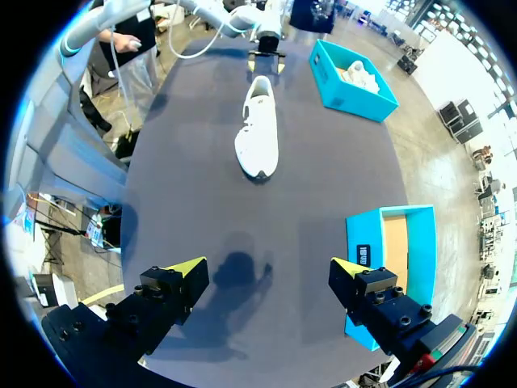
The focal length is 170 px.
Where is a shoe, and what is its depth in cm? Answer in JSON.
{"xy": [258, 130], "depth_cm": 37.6}
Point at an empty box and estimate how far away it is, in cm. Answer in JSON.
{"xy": [363, 230], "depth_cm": 36.7}
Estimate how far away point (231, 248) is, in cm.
38.5
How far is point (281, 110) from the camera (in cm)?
50.5
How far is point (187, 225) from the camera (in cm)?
37.9
